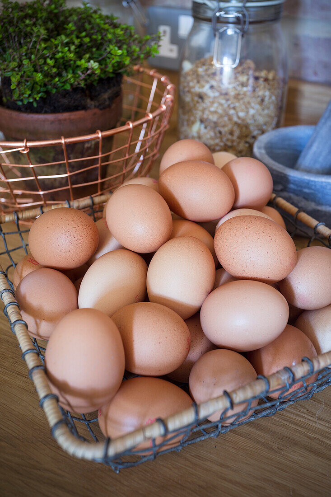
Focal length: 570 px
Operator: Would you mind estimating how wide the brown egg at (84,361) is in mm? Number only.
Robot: 45
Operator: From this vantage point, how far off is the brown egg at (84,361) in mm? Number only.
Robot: 328
